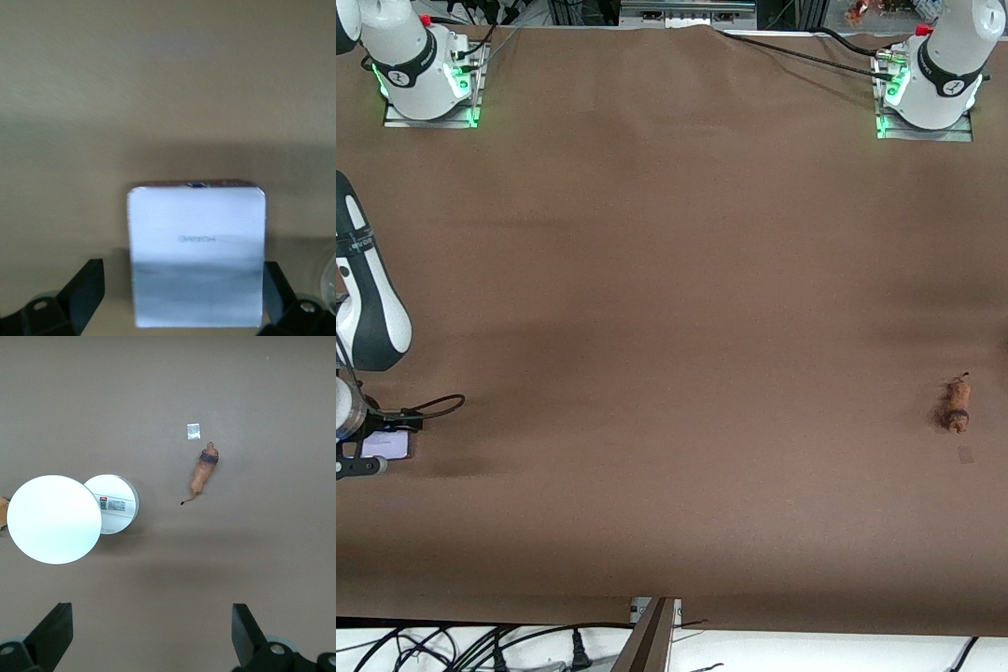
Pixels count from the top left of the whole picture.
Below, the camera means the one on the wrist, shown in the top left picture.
(1) fingers to the phone located at (197, 256) how far
A. 36 millimeters
B. 17 millimeters
Solution: B
